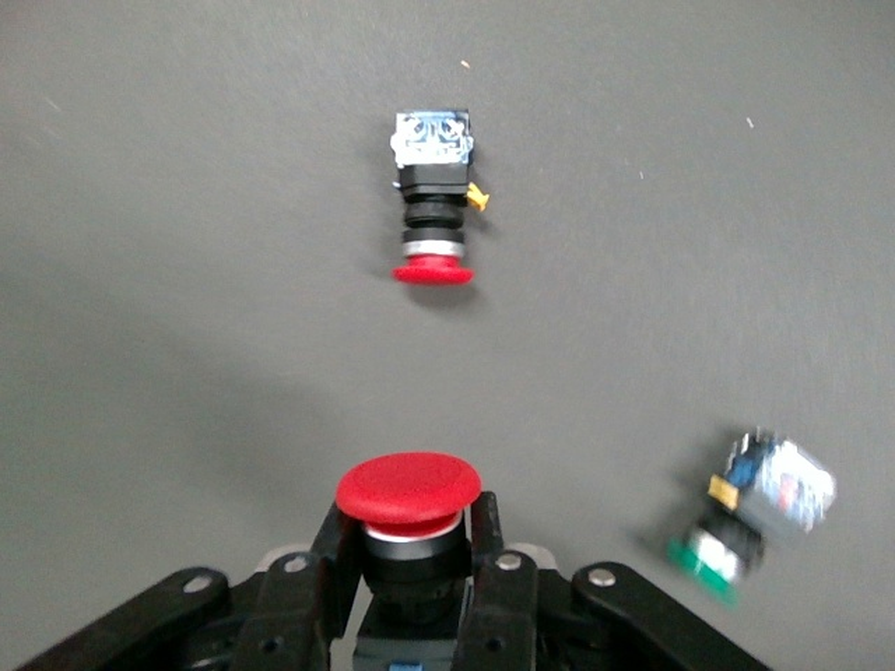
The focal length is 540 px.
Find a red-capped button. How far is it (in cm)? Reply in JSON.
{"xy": [409, 495], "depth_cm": 14.5}
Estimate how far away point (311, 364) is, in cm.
28.1
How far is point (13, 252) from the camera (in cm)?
28.0
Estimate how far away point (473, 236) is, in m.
0.27
